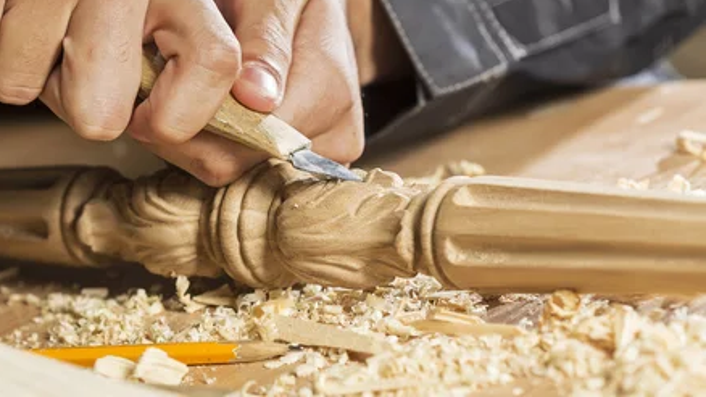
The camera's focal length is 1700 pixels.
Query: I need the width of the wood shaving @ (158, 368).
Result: 12 mm
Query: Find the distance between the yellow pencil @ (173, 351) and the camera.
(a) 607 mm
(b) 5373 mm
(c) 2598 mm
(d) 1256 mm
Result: a
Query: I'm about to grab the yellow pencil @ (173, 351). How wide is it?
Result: 6 mm
